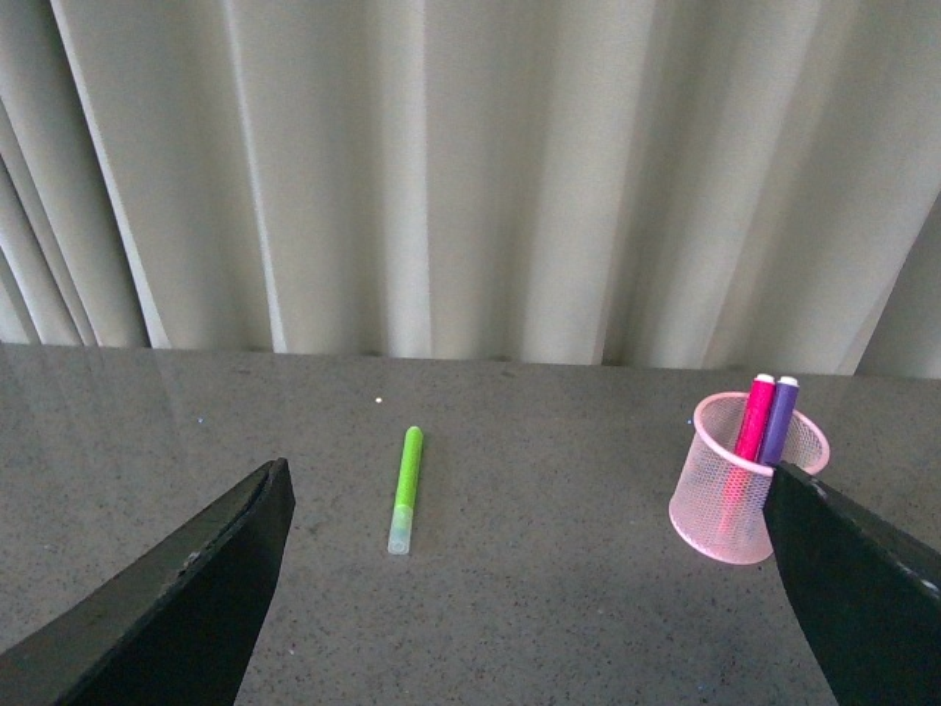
How far in the gripper's pointing direction does the pink pen near x=762, y=389 lie beyond the fingertips? Tell me briefly.
Roughly 23 cm ahead of the tips.

Is the pink pen near x=762, y=389 left or right of the robot hand? Tell me briefly.
Looks like right.

